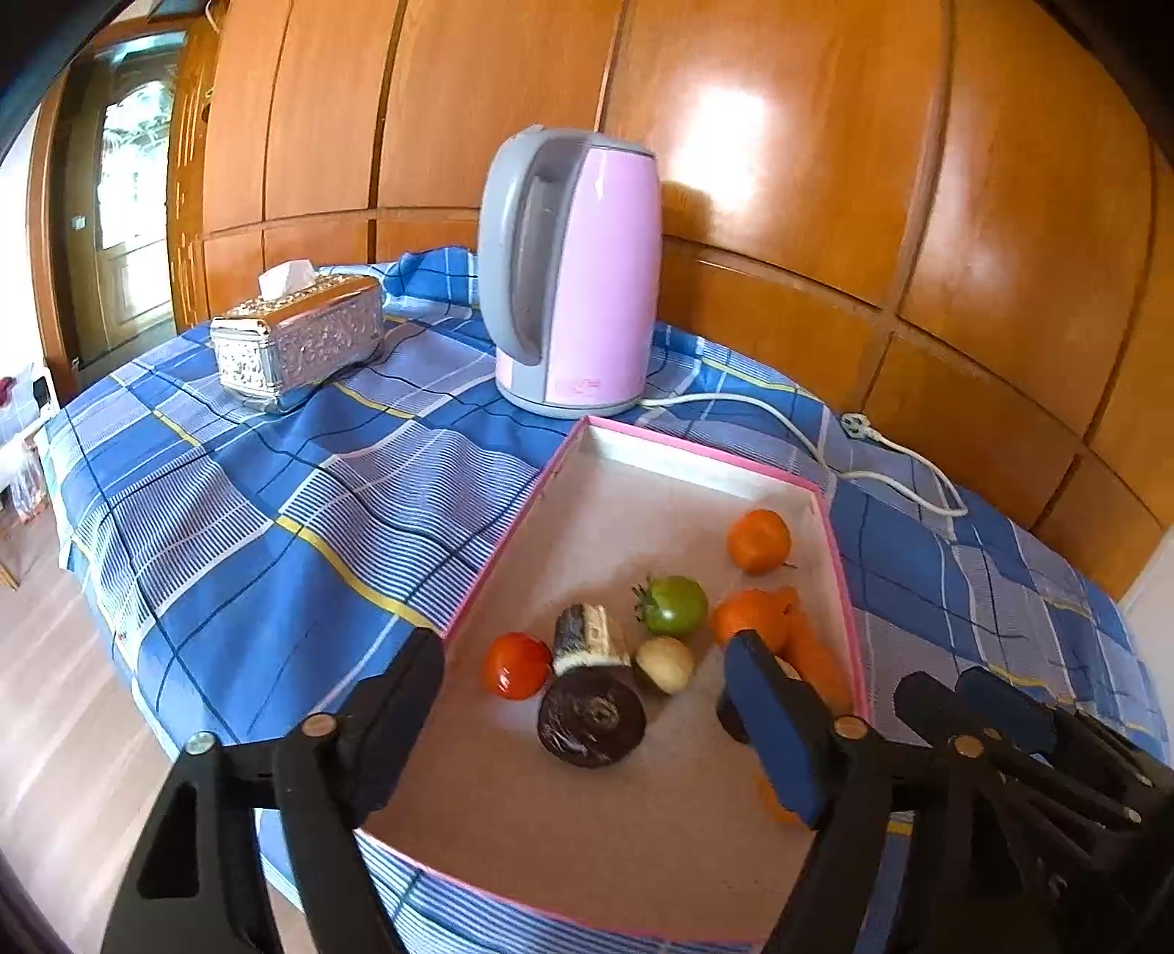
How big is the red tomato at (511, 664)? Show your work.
True span ≈ 2.7 cm
Edge pixels: (487, 652), (545, 681)
Apparent span = √((545 − 487)² + (681 − 652)²) = 65 px
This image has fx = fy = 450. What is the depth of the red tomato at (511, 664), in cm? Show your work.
Depth = focal length × true span ÷ apparent span = 450 × 2.7 ÷ 65 = 18.7 cm
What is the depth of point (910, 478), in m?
0.410
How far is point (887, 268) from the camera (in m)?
0.373
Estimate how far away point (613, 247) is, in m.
0.299
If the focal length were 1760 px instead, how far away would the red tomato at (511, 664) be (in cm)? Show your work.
Depth = focal length × true span ÷ apparent span = 1760 × 2.7 ÷ 65 = 73.1 cm
